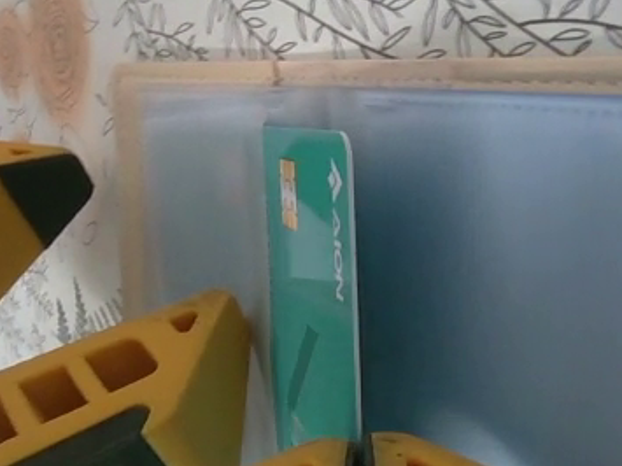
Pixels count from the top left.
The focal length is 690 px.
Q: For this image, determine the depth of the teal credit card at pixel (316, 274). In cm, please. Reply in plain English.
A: The teal credit card at pixel (316, 274) sits 10.4 centimeters from the camera.
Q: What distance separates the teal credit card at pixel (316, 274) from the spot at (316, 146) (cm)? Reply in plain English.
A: A string stretched from the teal credit card at pixel (316, 274) to the spot at (316, 146) would measure 1.9 centimeters.
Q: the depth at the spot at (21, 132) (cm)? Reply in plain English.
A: The depth of the spot at (21, 132) is 24.4 centimeters.
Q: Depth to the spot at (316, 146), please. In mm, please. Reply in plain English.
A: From where the picture was taken, the spot at (316, 146) is about 101 millimeters away.
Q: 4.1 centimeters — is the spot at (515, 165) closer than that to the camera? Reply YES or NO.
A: NO
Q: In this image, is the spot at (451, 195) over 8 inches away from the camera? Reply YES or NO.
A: NO
